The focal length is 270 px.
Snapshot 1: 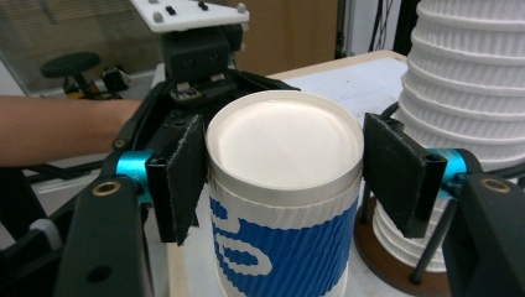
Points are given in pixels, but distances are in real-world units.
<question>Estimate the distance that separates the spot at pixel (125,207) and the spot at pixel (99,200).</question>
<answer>around 7 mm</answer>
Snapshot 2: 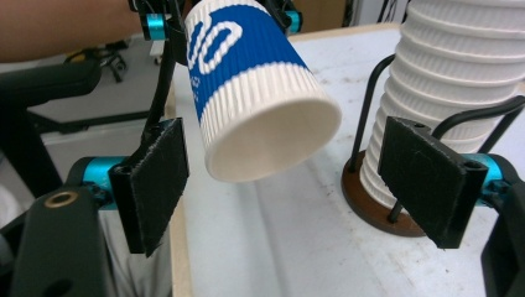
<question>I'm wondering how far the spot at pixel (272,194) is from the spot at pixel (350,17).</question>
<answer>around 2194 mm</answer>
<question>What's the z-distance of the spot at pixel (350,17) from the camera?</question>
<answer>around 2076 mm</answer>
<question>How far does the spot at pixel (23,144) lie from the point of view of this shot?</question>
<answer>around 414 mm</answer>
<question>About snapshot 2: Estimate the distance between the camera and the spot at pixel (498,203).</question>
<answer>around 71 mm</answer>
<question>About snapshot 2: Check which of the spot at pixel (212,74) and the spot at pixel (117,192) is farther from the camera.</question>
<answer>the spot at pixel (212,74)</answer>
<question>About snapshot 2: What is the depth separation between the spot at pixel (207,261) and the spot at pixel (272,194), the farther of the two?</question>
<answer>around 51 mm</answer>
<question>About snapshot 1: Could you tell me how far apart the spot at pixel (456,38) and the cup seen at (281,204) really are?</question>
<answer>around 119 mm</answer>
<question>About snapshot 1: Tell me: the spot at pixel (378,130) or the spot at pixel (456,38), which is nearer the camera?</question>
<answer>the spot at pixel (378,130)</answer>
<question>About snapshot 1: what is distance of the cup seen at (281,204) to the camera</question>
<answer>around 80 mm</answer>
